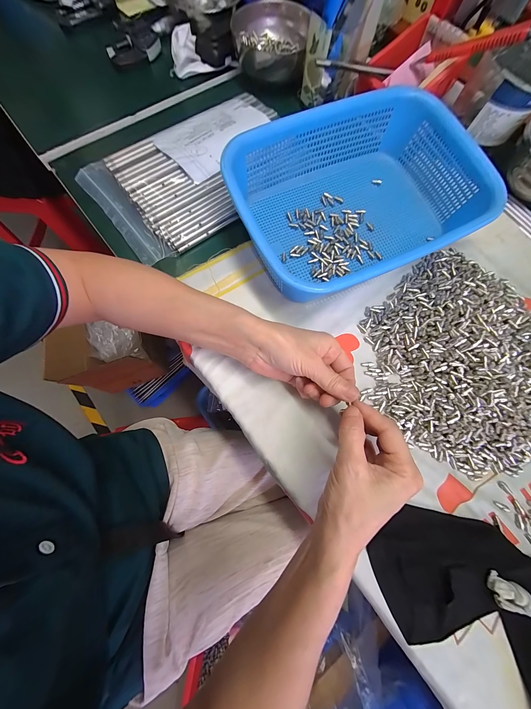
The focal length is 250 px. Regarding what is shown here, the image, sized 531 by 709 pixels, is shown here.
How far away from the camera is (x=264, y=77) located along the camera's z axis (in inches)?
15.36

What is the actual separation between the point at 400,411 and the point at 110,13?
0.808 metres

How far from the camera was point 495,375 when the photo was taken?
0.267 metres

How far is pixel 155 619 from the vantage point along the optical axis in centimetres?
32.1

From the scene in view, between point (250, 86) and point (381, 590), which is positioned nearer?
point (381, 590)

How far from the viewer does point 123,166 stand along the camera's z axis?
33.1cm

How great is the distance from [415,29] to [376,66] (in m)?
0.088

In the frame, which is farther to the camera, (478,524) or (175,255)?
(175,255)

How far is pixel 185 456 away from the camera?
1.367ft

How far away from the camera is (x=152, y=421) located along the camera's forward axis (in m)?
0.485

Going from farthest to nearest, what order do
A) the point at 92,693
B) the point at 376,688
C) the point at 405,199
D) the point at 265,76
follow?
1. the point at 376,688
2. the point at 265,76
3. the point at 405,199
4. the point at 92,693

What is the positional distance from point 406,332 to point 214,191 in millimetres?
304

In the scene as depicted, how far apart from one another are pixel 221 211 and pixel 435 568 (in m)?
0.451

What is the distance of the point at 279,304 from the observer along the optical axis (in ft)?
0.999

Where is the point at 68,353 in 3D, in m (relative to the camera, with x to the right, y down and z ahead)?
(-0.472, -0.003, 0.596)

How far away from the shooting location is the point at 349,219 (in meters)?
0.331

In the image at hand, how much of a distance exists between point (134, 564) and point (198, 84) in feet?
2.339

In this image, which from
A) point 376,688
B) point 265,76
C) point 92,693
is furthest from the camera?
point 376,688

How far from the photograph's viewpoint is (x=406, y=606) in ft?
0.734

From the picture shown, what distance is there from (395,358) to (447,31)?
479mm

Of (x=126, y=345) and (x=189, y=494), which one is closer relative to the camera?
(x=189, y=494)

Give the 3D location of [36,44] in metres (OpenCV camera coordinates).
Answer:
(-0.481, -0.650, 0.522)

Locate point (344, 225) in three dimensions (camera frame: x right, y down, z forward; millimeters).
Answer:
(104, -171, 329)
